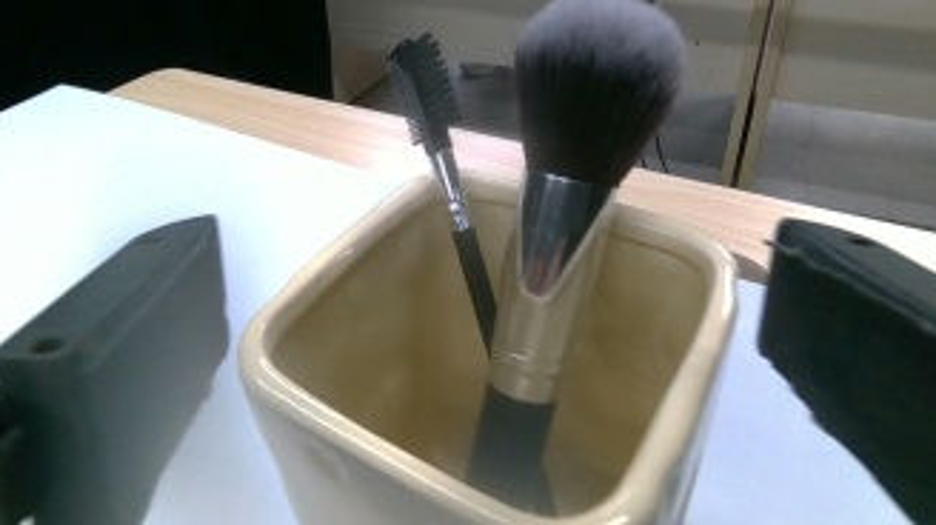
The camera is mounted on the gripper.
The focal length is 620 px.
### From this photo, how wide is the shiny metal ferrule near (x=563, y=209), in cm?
It measures about 1.8 cm.

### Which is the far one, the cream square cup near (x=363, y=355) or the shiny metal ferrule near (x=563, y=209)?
Probably the cream square cup.

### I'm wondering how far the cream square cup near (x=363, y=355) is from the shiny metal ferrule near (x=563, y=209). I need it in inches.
Looks like 2.5 in.

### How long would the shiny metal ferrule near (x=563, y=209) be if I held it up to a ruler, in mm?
Roughly 50 mm.

